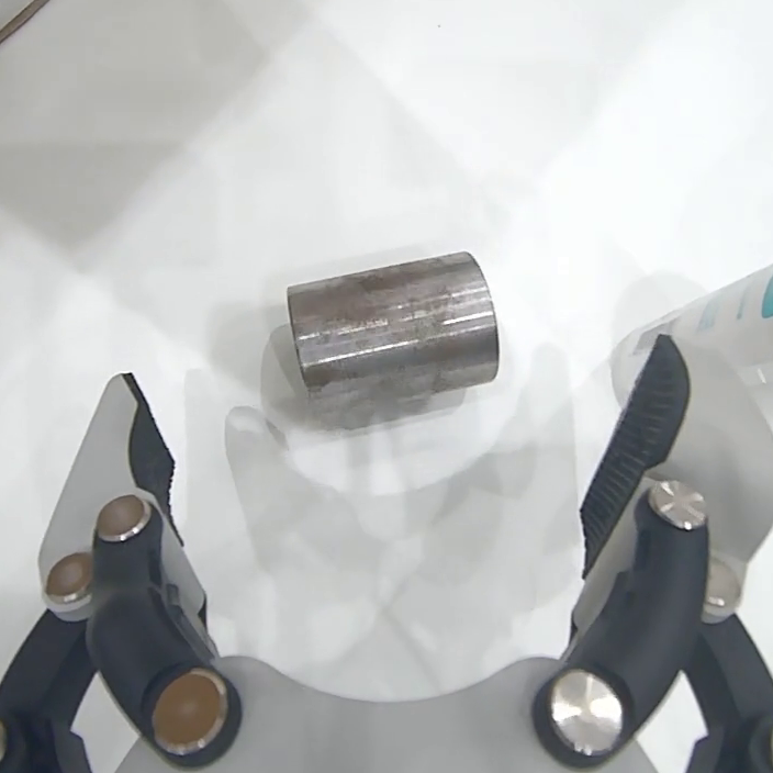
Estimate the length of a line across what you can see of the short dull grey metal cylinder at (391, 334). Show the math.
Actual size ≈ 4.2 cm
Edge pixels: (297, 353), (494, 314)
Size in pixels = √((494 − 297)² + (353 − 314)²) = 201 px
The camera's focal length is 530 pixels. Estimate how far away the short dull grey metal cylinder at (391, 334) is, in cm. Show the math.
Distance = focal length × actual size ÷ size in pixels = 530 × 4.2 ÷ 201 = 11.1 cm
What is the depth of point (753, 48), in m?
0.191
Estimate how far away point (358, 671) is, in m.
0.146
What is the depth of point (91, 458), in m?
0.095
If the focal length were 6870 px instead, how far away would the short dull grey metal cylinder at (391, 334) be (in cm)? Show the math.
Distance = focal length × actual size ÷ size in pixels = 6870 × 4.2 ÷ 201 = 143.6 cm
